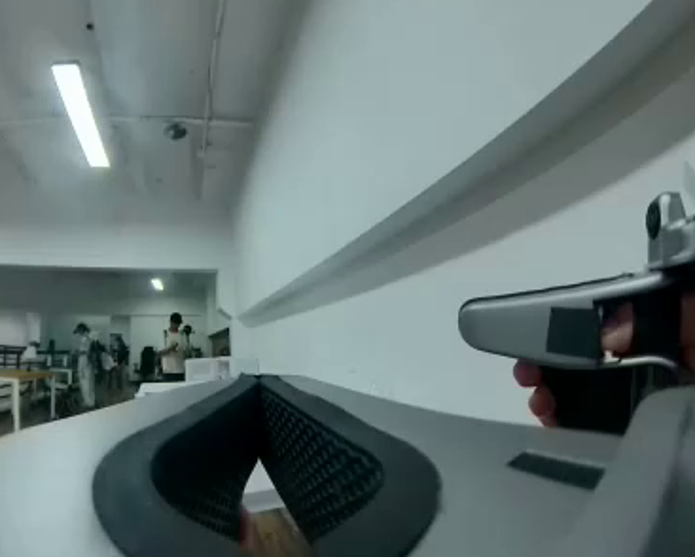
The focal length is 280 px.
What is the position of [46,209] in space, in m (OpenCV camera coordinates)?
(-3.632, -0.760, 2.177)

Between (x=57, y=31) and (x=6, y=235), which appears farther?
(x=6, y=235)

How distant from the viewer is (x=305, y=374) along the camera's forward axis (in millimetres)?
1853

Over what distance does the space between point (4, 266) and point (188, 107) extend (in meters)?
3.08

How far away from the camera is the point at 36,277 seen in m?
3.51

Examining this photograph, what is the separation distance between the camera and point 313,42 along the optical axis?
118.3cm

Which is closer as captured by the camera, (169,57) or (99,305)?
(169,57)

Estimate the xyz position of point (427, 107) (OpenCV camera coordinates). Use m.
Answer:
(0.233, -0.439, 0.699)

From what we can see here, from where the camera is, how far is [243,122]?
6.992ft

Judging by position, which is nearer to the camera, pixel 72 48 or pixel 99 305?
pixel 72 48

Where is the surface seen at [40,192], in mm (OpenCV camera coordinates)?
(-3782, -1000, 2138)

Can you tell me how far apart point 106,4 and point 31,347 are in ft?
13.88

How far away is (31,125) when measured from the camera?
142.7 centimetres

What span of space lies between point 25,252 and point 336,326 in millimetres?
3697

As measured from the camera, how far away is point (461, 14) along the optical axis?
540 mm

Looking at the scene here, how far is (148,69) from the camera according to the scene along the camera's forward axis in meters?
1.47

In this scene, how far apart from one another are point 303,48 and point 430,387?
1705mm

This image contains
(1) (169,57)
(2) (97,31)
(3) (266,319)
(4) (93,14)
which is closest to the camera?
(4) (93,14)

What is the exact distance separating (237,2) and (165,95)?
3.490ft

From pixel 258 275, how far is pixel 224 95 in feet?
5.07

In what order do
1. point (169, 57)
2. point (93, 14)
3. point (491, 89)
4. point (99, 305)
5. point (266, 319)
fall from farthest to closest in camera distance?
point (99, 305) → point (266, 319) → point (169, 57) → point (93, 14) → point (491, 89)

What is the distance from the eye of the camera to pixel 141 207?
2866 mm

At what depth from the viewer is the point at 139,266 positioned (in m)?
2.76
